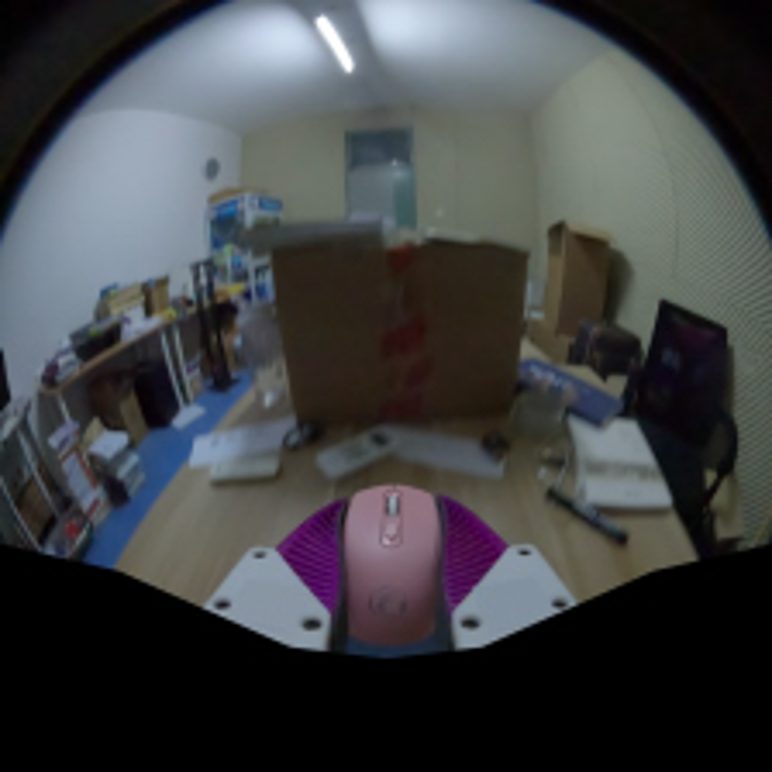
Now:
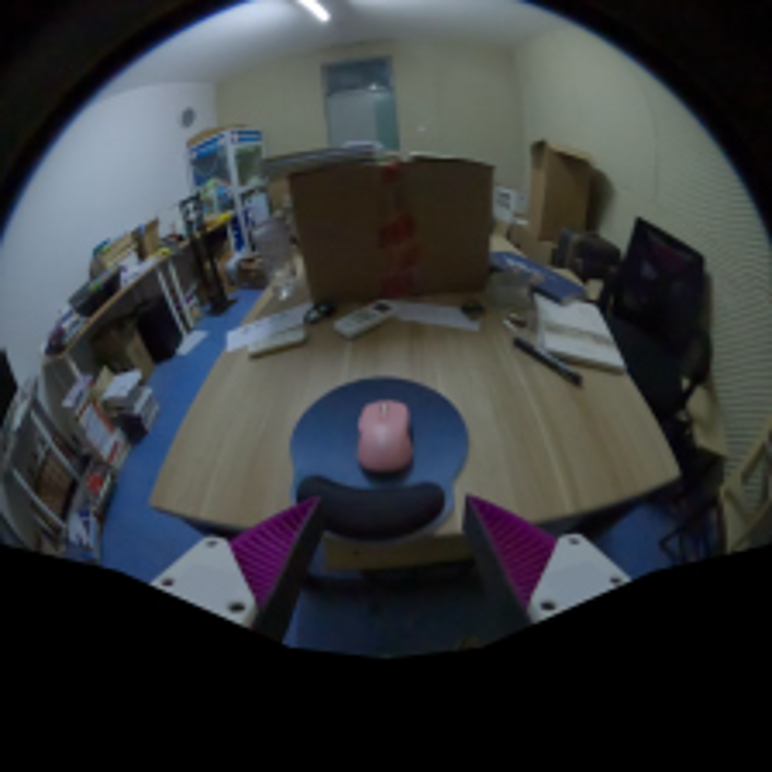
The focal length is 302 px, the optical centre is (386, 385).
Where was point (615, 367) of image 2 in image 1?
[662, 507]
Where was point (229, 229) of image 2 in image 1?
[241, 303]
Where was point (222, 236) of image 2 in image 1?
[232, 309]
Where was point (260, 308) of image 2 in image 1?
[237, 414]
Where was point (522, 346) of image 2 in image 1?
[557, 499]
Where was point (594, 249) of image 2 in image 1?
[615, 342]
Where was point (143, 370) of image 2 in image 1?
[133, 434]
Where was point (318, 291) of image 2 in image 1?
[302, 407]
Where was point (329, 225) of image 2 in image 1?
[318, 325]
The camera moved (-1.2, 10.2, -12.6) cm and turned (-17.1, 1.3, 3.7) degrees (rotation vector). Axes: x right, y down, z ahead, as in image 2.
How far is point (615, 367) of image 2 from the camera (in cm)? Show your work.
Same point in image 1: (662, 507)
Lens distortion: too large to triangulate
Estimated depth ≈ 43.7 cm
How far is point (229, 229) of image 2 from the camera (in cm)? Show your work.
Same point in image 1: (241, 303)
Lens distortion: too large to triangulate
Estimated depth ≈ 260.9 cm
